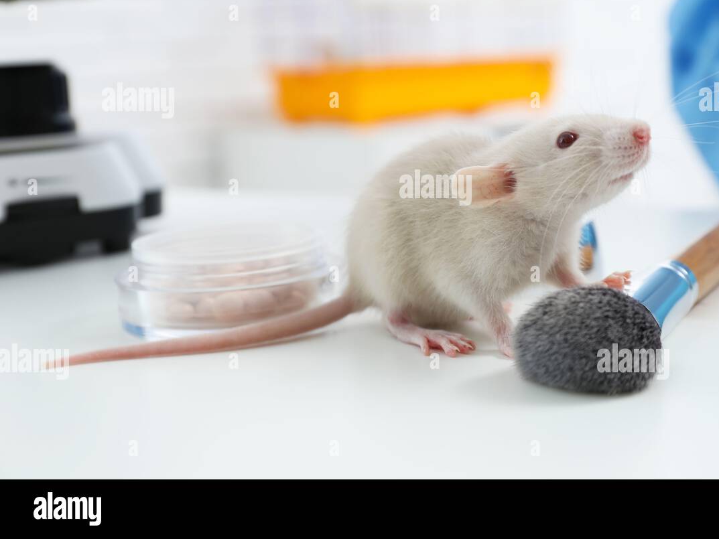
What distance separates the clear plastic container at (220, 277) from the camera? 17.8 inches
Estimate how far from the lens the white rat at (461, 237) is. 17.1 inches
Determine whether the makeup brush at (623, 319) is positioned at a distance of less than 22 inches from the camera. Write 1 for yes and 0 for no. 1
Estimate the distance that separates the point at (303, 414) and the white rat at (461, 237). 3.3 inches
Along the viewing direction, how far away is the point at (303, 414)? 15.1 inches
